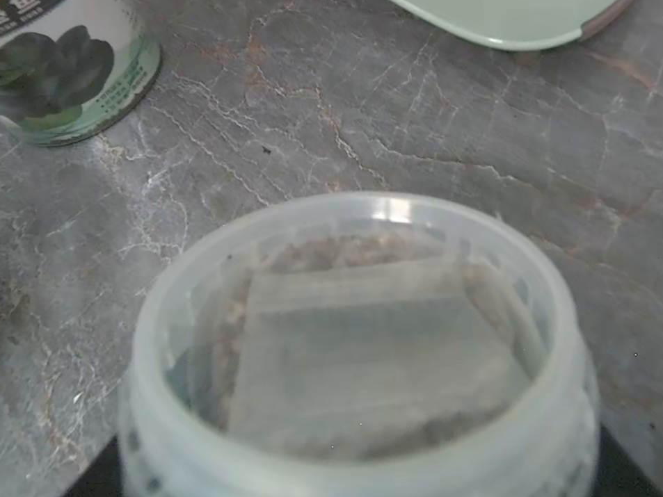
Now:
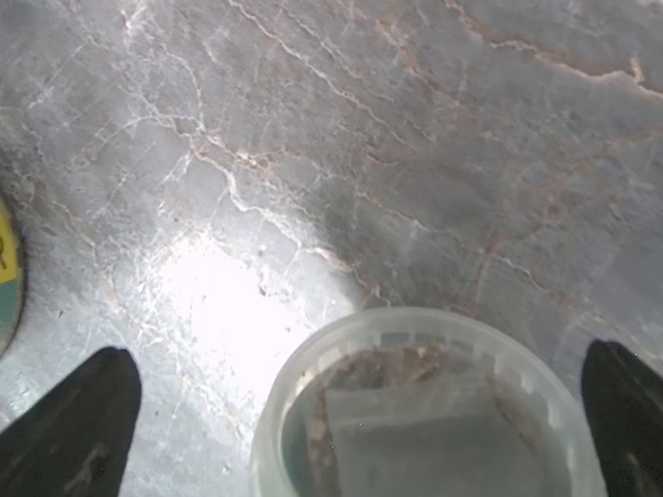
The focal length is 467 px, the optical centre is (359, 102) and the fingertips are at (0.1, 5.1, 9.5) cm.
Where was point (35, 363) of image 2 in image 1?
out of view
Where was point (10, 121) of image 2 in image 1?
[26, 245]
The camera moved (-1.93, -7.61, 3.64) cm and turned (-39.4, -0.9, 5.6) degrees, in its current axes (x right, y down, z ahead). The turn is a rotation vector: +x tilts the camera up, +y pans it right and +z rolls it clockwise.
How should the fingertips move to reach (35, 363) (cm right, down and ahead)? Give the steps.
Same point in image 1: out of view, so can't triangulate
Estimated depth ≈ 15.8 cm
Right of the camera ≈ -11.0 cm
Down from the camera ≈ 8.3 cm
Offset = (right, down, depth) - fingertips = (-11.0, 8.3, 15.8) - (0.1, 5.1, 9.5) = (-11.1, 3.2, 6.3) cm
Would closing now pinch that exact spot? no
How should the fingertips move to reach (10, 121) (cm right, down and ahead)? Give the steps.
Same point in image 1: (26, 245)
Lens distortion: small
Without the rotation = (26, 245) rotated by (39.4, 0.9, -5.6) degrees = (33, -56)
Shift in y = -56 - 121 = -177 px
Pixels from centre = -56 - 102 = -158 px
Depth = (focal length · move down - pixels from centre · move ahead) / shift = (467 · (-7.61) - (-158) · 3.64) / (-177) = (-3553.87 - (-575.12)) / (-177) = -2978.75 / (-177) = 16.8 cm
Right of the camera = (x - centre x) · depth / focal length = (10 - 359) · 16.8 / 467 = -12.6 cm
Down from the camera = (y - centre y) · depth / focal length = (121 - 102) · 16.8 / 467 = 0.7 cm
Offset = (right, down, depth) - fingertips = (-12.6, 0.7, 16.8) - (0.1, 5.1, 9.5) = (-12.7, -4.4, 7.3) cm
Would closing now pinch that exact spot? no
